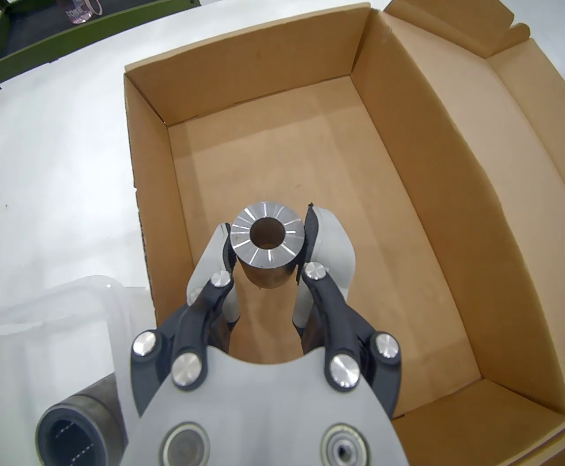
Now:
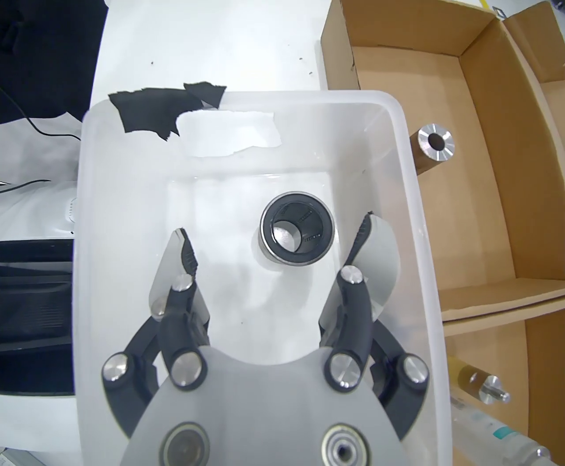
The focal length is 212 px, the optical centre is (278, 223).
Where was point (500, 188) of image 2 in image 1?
[436, 249]
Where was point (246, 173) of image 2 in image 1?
[92, 320]
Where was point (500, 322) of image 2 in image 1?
out of view
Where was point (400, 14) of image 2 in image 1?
[230, 65]
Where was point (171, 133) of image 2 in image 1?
out of view
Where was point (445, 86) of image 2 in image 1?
[333, 124]
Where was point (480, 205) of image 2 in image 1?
[407, 285]
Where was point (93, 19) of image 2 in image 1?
out of view
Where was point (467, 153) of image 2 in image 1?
[376, 212]
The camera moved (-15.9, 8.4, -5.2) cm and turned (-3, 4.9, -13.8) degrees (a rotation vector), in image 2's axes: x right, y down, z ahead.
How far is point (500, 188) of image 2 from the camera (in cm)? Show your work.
In image 1: (436, 249)
Lens distortion: too large to triangulate
Estimated depth ≈ 23.5 cm
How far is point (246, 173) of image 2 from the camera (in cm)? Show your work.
In image 1: (92, 320)
Lens distortion: too large to triangulate
Estimated depth ≈ 21.5 cm
